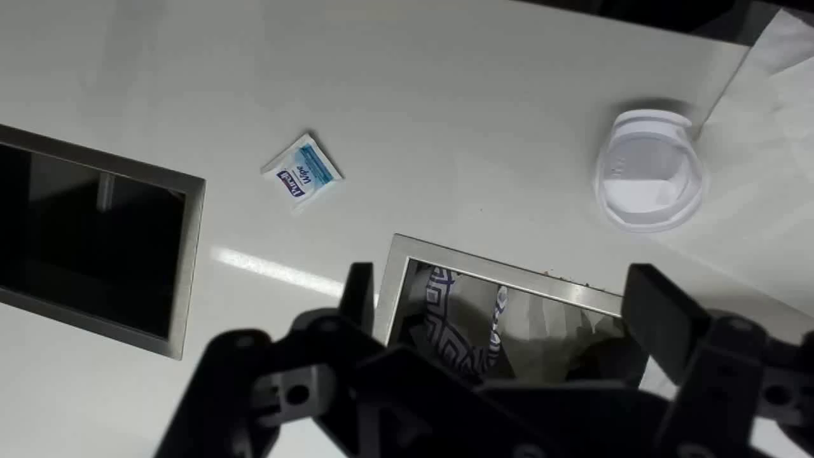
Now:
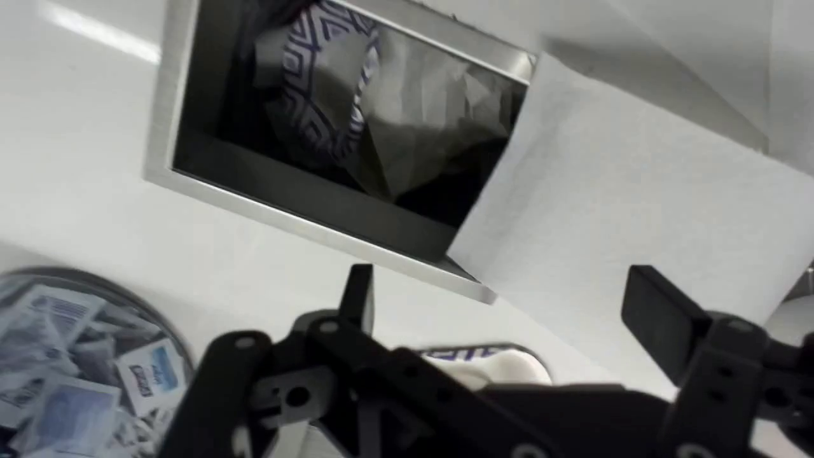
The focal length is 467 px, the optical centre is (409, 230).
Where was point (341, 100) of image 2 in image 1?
[476, 322]
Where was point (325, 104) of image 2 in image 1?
[459, 325]
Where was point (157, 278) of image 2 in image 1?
out of view
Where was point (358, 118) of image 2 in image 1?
[496, 341]
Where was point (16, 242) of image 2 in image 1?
out of view
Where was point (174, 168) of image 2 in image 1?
hidden
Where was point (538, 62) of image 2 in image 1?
hidden
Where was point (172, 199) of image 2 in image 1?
hidden
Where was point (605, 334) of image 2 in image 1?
out of view
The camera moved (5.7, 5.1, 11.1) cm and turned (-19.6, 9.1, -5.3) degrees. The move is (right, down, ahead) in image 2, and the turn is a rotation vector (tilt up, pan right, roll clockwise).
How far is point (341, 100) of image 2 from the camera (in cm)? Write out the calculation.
In image 1: (476, 322)
Lens distortion: small
With the camera's turn undone = (476, 322) rotated by (19.6, -9.1, 5.3) degrees = (399, 163)
Disparity in y = 163 − 100 = 63 px
Pixels from centre = 163 − 230 = -67 px
Depth = (focal length × move down − pixels from centre × move ahead) ÷ disparity = (467 × 5.1 − (-67) × 11.1) ÷ 63 = (2381.7 − (-743.7)) ÷ 63 = 3125.4 ÷ 63 = 49.6 cm
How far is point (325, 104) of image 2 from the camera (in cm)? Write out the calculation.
In image 1: (459, 325)
Lens distortion: small
With the camera's turn undone = (459, 325) rotated by (19.6, -9.1, 5.3) degrees = (382, 164)
Disparity in y = 164 − 104 = 60 px
Pixels from centre = 164 − 230 = -66 px
Depth = (focal length × move down − pixels from centre × move ahead) ÷ disparity = (467 × 5.1 − (-66) × 11.1) ÷ 60 = (2381.7 − (-732.6)) ÷ 60 = 3114.3 ÷ 60 = 51.9 cm
